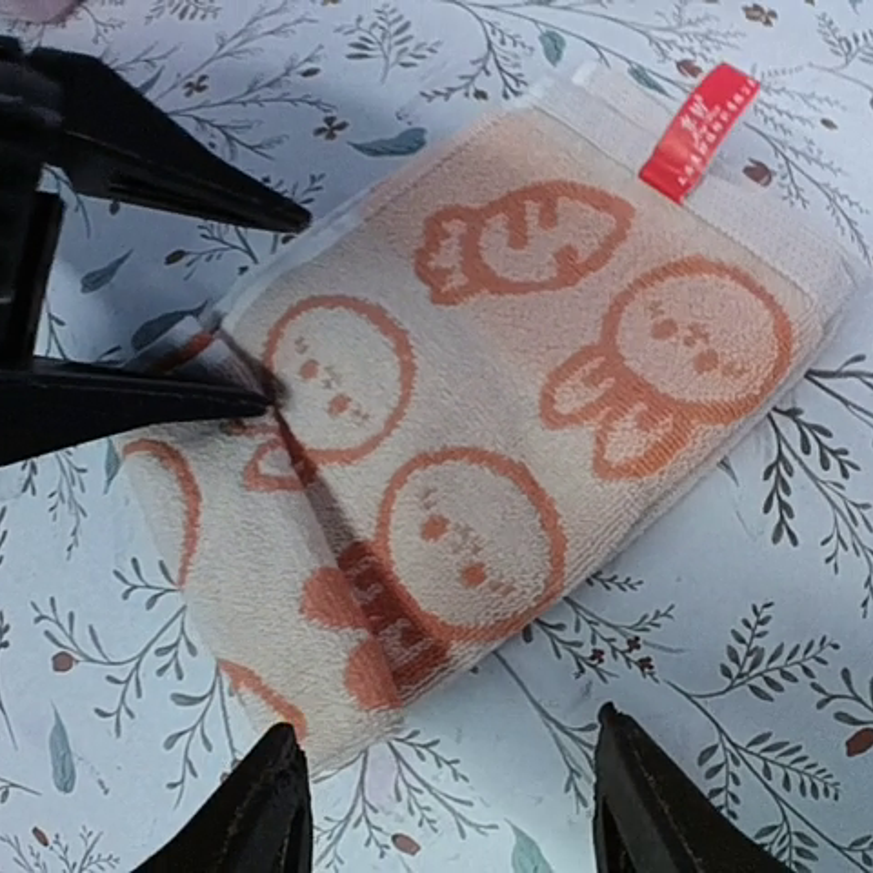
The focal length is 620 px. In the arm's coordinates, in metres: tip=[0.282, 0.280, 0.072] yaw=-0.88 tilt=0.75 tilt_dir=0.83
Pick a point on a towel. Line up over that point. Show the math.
Towel: pixel (515, 346)
Going straight down, the gripper lands at: (481, 701)
Gap right in the picture ≈ 0.014 m
Gap up in the picture ≈ 0.092 m
Picture right, in the arm's axes = (cos(yaw), sin(yaw)) = (cos(-0.88), sin(-0.88)) = (0.637, -0.771)
Picture up, in the arm's axes = (-sin(yaw), cos(yaw)) = (0.771, 0.637)
Move = gap right × picture right + gap up × picture up = 0.014 × (0.637, -0.771) + 0.092 × (0.771, 0.637) = (0.080, 0.048) m
Target = tip + move = (0.282, 0.280) + (0.080, 0.048) = (0.362, 0.328) m
Length of the move = √(0.080² + 0.048²) = 0.093 m
Lined up before the move (within 0.02 m)? 0.093 ≥ 0.02, so no
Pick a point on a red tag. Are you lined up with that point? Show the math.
Red tag: pixel (681, 159)
Going straight down, the gripper lands at: (481, 701)
Gap right in the picture ≈ 0.066 m
Gap up in the picture ≈ 0.141 m
Picture right, in the arm's axes = (cos(yaw), sin(yaw)) = (cos(-0.88), sin(-0.88)) = (0.637, -0.771)
Picture up, in the arm's axes = (-sin(yaw), cos(yaw)) = (0.771, 0.637)
Move = gap right × picture right + gap up × picture up = 0.066 × (0.637, -0.771) + 0.141 × (0.771, 0.637) = (0.151, 0.039) m
Target = tip + move = (0.282, 0.280) + (0.151, 0.039) = (0.433, 0.319) m
Length of the move = √(0.151² + 0.039²) = 0.156 m
Lined up (within 0.02 m)? 0.156 ≥ 0.02, so no
